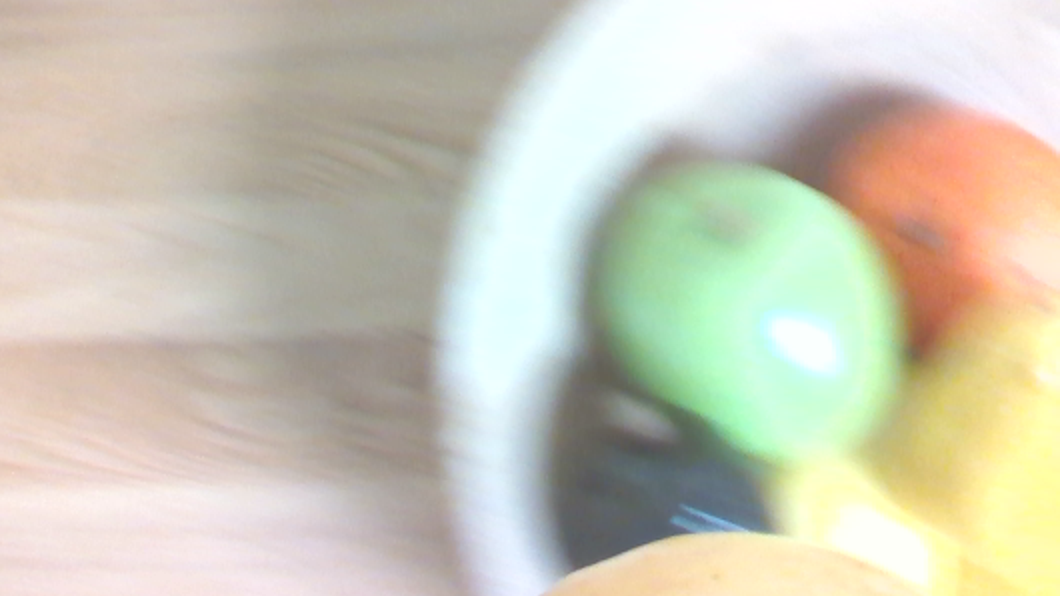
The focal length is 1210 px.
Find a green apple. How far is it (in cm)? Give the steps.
Position in the image: (751, 309)
Edge pixels: (689, 409), (826, 196)
Apparent size = √((826 - 689)² + (409 - 196)²) = 253 px
Real size ≈ 7.3 cm
Depth = focal length · real size / apparent size = 1210 · 7.3 / 253 = 34.9 cm
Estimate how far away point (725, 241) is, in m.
0.337
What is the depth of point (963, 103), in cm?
42.4
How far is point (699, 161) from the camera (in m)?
0.414
